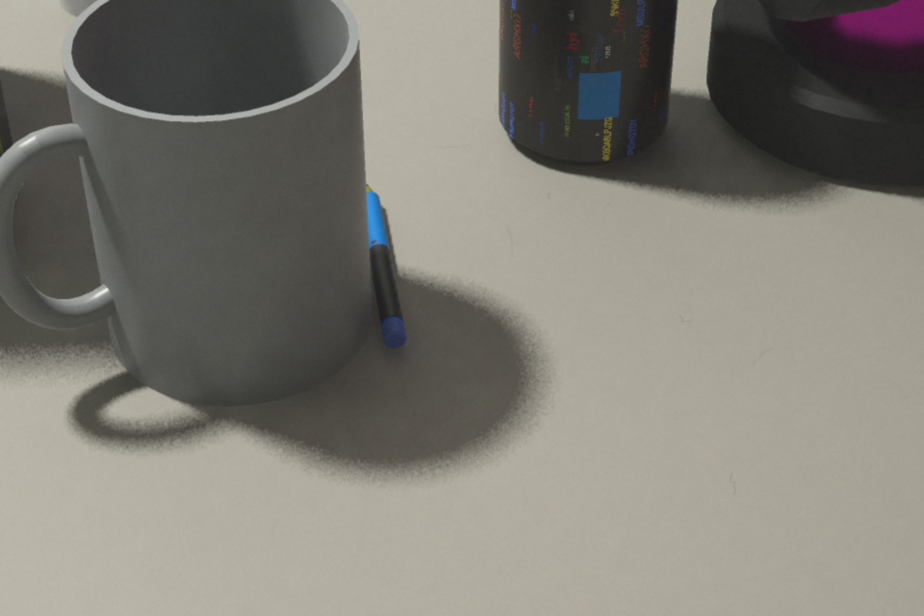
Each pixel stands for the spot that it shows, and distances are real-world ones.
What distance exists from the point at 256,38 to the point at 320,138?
76 mm

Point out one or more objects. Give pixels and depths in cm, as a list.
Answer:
- pen (384, 275): 62.2 cm

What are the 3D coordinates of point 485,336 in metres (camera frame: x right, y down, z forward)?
(0.008, 0.010, 0.609)

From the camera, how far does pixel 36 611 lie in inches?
20.29

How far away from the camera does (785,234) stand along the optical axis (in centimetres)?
65.2

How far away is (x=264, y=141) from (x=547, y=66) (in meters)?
0.17

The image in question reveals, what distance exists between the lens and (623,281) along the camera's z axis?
2.072ft

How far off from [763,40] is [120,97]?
25.5cm

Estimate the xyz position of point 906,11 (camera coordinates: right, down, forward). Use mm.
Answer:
(164, -110, 654)

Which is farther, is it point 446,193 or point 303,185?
point 446,193

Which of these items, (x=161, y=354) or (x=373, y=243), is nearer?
(x=161, y=354)

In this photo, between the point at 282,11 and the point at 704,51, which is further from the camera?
the point at 704,51

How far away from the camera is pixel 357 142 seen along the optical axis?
21.96 inches

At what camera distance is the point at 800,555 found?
53.1 centimetres

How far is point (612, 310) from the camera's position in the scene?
619 mm

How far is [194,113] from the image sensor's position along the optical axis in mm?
610

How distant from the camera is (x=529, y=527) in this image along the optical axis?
0.54 metres
